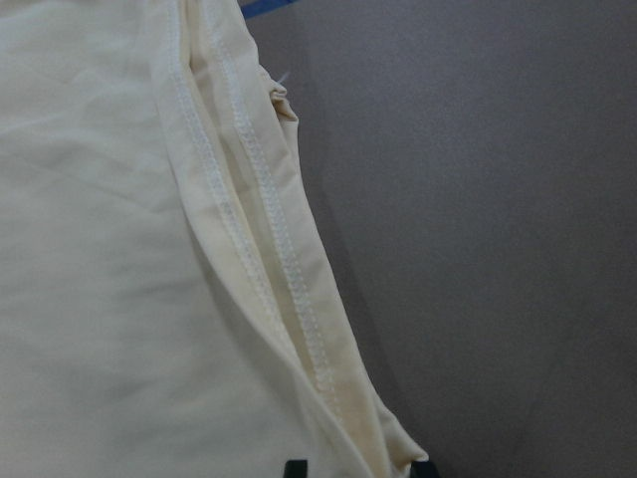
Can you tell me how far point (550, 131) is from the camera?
0.640ft

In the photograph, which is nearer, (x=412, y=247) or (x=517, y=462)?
(x=517, y=462)

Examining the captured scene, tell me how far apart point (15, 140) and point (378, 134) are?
177mm

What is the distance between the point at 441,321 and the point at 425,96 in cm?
10.4

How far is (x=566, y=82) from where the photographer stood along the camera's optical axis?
0.202 m

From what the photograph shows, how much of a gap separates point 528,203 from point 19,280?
8.63 inches

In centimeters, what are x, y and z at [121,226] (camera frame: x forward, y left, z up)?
(20.7, 8.9, 0.5)

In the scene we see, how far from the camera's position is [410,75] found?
8.57 inches

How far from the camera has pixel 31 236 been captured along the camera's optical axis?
209 millimetres

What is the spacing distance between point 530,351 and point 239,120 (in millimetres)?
155

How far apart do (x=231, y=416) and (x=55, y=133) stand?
16.3 centimetres

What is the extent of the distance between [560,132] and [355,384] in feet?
0.442

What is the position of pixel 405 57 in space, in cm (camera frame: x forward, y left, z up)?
(22.2, -4.1, 8.7)

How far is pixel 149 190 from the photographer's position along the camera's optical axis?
213 millimetres

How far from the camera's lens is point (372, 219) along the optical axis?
195 millimetres

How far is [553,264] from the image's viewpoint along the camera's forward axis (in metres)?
0.176

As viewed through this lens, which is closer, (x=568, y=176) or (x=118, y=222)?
(x=568, y=176)

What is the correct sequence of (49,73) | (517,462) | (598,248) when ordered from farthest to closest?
(49,73), (598,248), (517,462)

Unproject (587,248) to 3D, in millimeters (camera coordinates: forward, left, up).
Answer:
(176, -102, -4)

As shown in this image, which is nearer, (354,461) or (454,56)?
(354,461)

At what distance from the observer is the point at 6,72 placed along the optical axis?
0.797 feet

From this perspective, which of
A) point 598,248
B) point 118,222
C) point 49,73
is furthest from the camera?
point 49,73

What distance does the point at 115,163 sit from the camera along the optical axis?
0.219 metres
